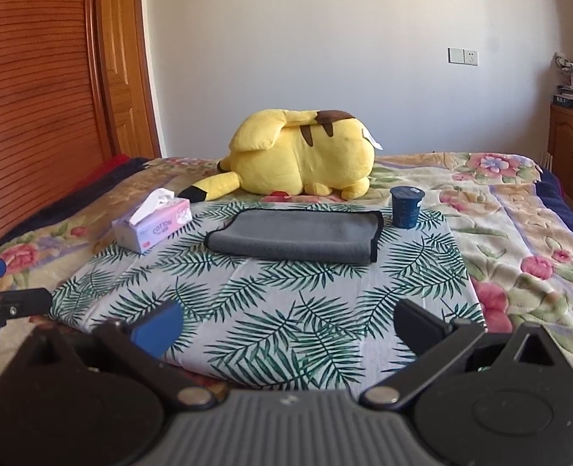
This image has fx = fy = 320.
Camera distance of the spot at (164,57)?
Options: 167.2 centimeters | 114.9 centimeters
167.2 centimeters
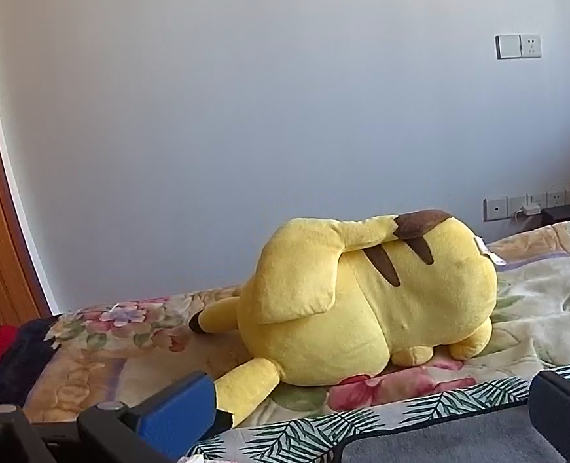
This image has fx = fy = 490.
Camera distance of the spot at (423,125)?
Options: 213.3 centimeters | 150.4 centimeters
150.4 centimeters
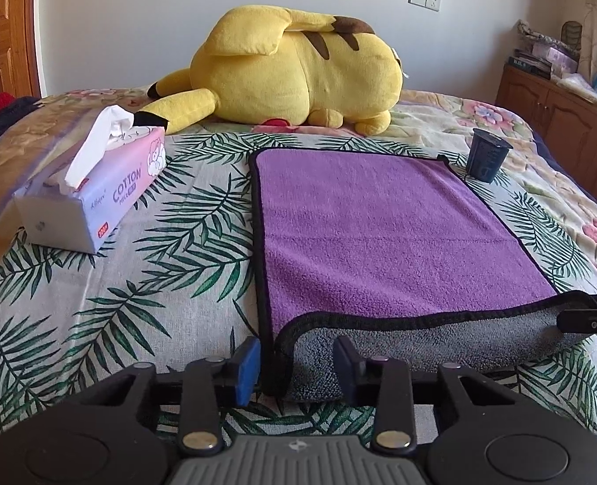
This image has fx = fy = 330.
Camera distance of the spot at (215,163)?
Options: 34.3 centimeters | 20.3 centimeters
34.3 centimeters
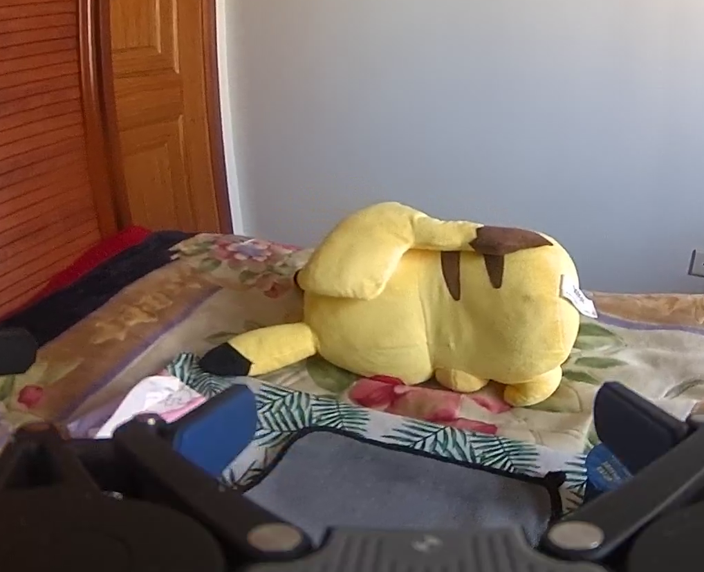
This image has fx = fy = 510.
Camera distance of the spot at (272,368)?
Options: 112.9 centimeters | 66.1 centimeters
66.1 centimeters
